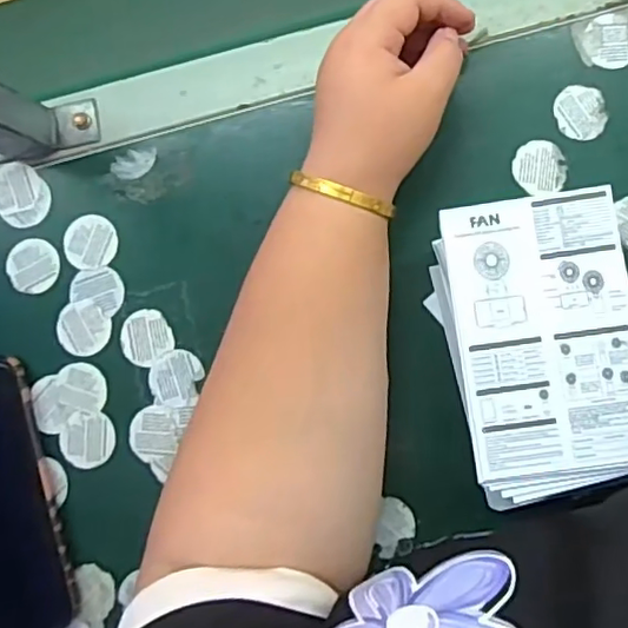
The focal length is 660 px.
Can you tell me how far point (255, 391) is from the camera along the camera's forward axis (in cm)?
34.0

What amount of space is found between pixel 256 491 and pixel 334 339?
0.08 m

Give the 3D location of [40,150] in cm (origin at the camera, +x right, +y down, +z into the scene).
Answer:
(-17.0, -10.5, 41.3)

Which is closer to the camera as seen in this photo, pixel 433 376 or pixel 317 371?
pixel 317 371

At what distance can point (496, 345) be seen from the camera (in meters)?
0.35

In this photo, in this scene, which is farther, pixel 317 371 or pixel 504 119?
pixel 504 119

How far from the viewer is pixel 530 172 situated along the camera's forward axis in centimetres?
38.1

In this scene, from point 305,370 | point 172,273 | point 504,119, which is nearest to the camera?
point 305,370

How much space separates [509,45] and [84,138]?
0.902 ft

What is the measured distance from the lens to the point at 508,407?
1.145ft

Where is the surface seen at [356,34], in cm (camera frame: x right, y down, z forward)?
(2.3, -14.8, 32.6)

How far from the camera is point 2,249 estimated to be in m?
0.43

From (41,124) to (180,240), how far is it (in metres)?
0.11

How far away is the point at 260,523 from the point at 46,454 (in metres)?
0.16

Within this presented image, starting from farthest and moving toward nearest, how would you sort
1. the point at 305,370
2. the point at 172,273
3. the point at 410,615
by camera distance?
the point at 172,273 > the point at 305,370 > the point at 410,615

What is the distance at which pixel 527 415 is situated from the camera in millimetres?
348

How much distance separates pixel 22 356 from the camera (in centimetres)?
42.5

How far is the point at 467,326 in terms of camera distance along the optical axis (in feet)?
1.14

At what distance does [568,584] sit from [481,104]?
0.833 ft

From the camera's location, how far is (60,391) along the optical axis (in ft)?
1.41

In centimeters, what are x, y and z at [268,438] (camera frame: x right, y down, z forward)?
(-2.0, 5.7, 33.5)

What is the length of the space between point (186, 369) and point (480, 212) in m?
0.20

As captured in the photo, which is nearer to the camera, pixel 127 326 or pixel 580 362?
pixel 580 362
